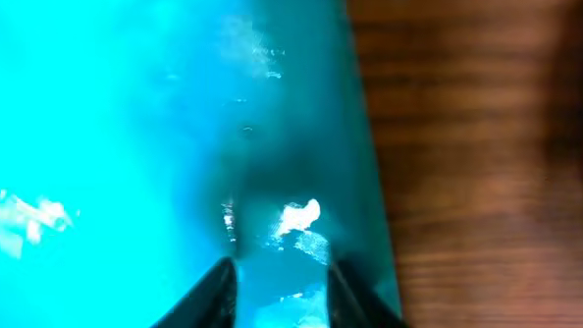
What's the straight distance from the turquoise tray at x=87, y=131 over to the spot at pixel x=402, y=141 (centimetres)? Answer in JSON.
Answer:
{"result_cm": 7.9}
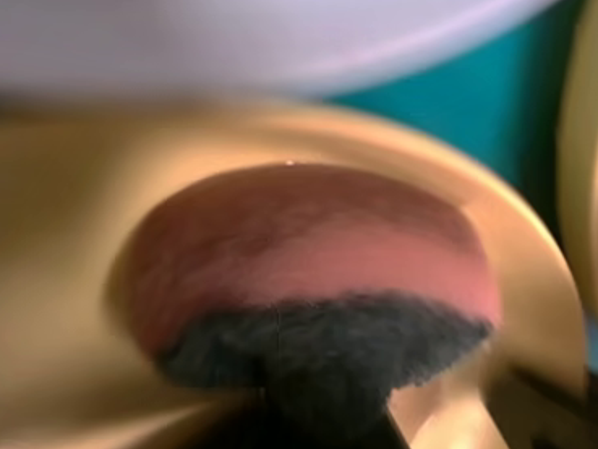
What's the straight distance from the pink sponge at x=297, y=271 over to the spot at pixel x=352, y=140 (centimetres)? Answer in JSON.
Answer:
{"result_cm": 2.3}
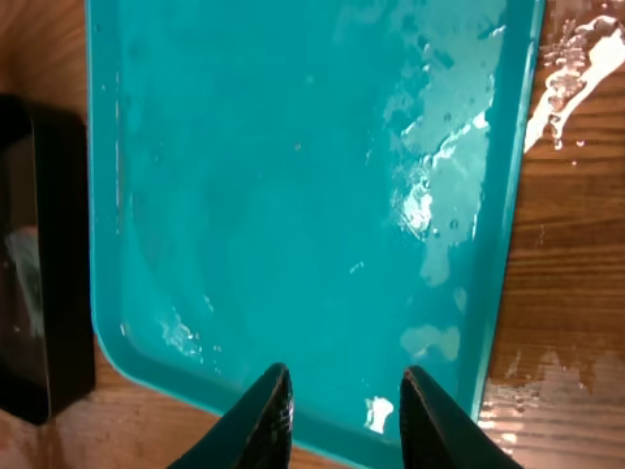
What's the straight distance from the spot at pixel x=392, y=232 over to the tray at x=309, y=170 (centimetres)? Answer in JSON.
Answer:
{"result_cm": 6.5}
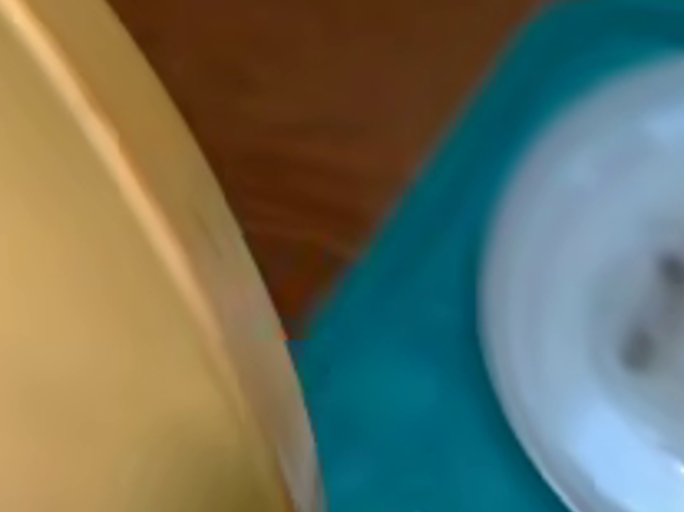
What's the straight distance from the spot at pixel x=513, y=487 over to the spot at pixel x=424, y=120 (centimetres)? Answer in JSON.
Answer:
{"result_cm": 13.3}
